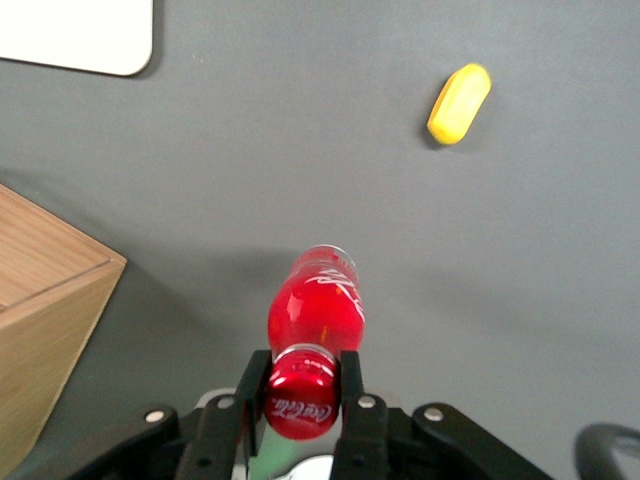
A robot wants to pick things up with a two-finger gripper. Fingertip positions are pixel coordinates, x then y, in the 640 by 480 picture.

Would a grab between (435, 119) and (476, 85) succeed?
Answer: No

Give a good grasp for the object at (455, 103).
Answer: [[430, 93], [477, 117]]

